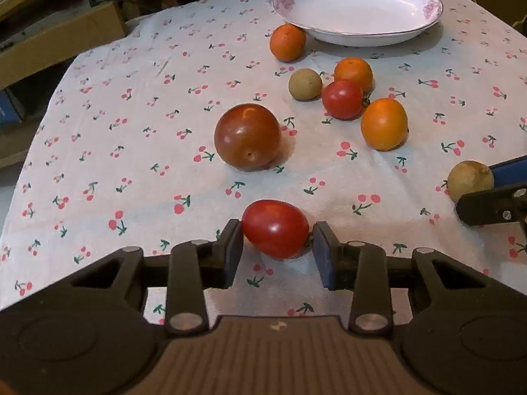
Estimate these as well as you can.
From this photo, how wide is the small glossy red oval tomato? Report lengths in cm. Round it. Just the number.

4

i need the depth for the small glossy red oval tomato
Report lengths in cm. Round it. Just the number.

15

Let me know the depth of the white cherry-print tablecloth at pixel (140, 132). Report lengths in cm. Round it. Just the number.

25

